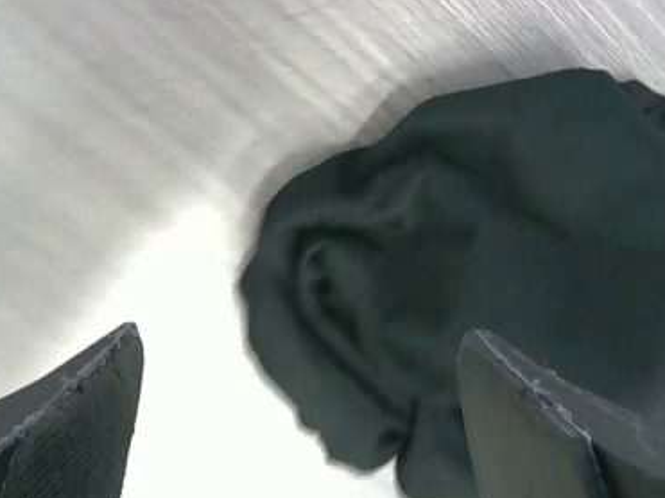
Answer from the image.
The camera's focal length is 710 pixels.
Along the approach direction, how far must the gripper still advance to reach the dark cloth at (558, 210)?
It's 130mm.
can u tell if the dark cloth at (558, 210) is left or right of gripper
Hmm, right.
